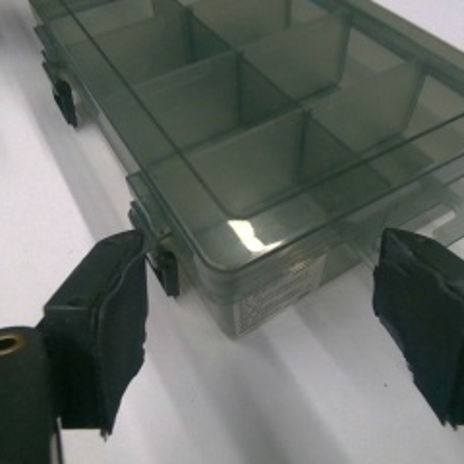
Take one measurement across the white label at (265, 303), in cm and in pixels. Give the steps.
True size ≈ 3.5 cm
Edges: (234, 322), (324, 268)
Apparent size = √((324 - 234)² + (322 - 268)²) = 105 px
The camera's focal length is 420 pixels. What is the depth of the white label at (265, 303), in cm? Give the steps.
Distance = focal length × true size / apparent size = 420 × 3.5 / 105 = 14.0 cm
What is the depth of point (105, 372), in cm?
6.9
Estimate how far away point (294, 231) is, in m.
0.117
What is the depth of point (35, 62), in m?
0.263
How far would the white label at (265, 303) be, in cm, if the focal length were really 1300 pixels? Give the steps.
Distance = focal length × true size / apparent size = 1300 × 3.5 / 105 = 43.3 cm
